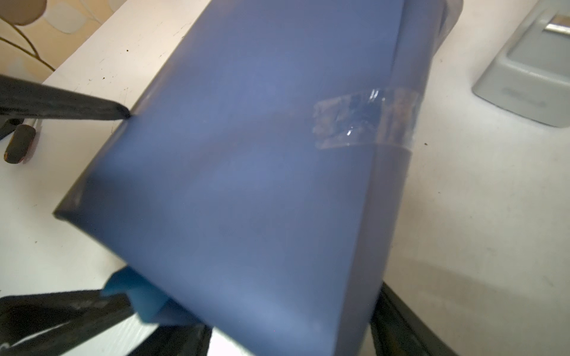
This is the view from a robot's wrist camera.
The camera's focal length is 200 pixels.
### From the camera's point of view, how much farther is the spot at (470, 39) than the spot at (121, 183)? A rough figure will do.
0.07 m

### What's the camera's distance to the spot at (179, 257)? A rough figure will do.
0.07 m

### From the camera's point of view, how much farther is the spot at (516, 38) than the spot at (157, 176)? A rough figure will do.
0.03 m

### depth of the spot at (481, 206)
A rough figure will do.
0.11 m

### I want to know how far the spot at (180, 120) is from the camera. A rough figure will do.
0.10 m

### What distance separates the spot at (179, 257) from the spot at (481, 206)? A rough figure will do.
0.15 m

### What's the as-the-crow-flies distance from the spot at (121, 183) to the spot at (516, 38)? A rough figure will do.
0.22 m

